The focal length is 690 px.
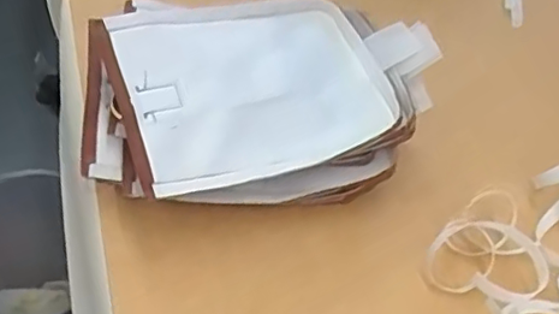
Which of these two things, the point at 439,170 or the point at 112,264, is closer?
the point at 112,264

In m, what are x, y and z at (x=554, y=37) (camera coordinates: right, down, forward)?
(0.234, -0.101, 0.604)

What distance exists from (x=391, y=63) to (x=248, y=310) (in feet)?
0.63

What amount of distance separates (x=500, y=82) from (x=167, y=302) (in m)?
0.33

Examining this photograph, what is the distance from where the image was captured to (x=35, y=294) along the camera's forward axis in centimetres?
111.8

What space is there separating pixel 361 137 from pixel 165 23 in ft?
0.47

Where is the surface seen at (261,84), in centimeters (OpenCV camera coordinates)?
(-1.2, -4.6, 44.6)

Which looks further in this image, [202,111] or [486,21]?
[486,21]

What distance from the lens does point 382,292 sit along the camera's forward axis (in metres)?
0.43

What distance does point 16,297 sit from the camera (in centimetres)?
111.1

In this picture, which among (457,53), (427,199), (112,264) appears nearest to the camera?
(112,264)

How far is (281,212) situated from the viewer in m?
0.45

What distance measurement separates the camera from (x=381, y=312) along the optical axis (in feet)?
1.37

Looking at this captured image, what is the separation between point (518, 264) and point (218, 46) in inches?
9.55

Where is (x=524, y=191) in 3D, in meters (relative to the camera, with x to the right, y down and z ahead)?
(0.173, 0.025, 0.498)

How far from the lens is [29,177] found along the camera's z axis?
1.01 metres

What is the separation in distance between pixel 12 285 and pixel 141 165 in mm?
816

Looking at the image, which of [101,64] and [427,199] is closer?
[101,64]

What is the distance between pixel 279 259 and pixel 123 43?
164 mm

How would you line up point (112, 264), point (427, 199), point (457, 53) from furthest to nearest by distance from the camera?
point (457, 53), point (427, 199), point (112, 264)

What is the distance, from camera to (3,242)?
1.06m

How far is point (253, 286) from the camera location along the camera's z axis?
1.361ft

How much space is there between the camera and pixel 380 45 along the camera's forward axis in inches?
18.89
